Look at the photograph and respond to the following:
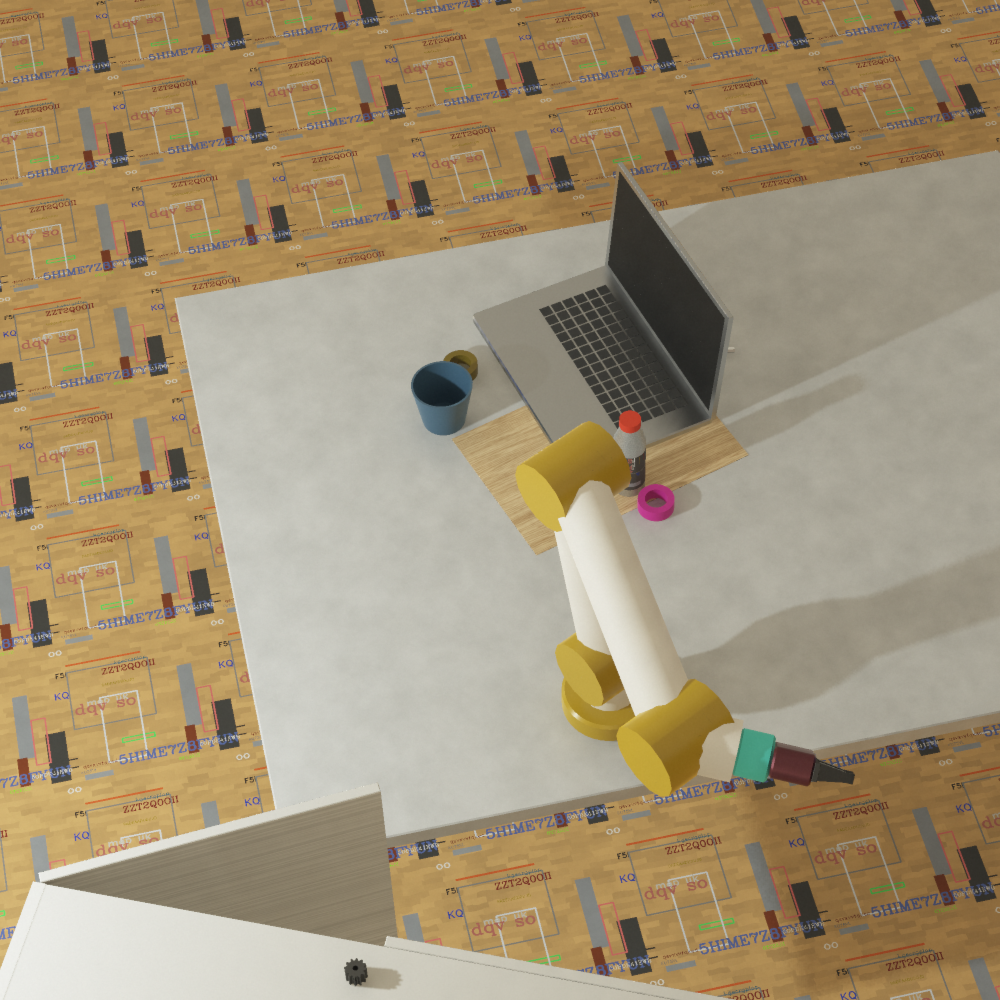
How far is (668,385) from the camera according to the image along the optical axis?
3848 mm

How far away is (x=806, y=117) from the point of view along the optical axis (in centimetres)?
509.3

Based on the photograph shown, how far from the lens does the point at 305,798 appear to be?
3448mm

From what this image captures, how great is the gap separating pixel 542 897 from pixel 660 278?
0.972 metres

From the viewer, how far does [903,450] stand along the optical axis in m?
3.780

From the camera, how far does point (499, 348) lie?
12.803 feet

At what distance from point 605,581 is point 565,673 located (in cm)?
34.7

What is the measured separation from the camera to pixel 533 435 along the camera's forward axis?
3.814m

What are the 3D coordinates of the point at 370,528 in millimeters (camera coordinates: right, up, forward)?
(-182, -40, 3719)

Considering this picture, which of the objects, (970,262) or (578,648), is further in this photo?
(970,262)

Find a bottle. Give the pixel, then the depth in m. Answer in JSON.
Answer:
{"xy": [632, 450], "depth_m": 3.660}

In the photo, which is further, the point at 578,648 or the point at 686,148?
the point at 686,148

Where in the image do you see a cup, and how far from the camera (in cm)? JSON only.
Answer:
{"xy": [442, 396], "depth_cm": 384.5}

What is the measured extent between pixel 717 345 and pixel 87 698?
1.263m

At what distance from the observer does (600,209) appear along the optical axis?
495.6 cm

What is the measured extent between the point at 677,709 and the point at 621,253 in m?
1.074

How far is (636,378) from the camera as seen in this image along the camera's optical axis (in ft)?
12.657

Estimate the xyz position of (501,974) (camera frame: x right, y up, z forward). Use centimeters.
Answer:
(0.2, -54.5, 304.2)

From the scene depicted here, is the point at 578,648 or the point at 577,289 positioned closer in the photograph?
the point at 578,648
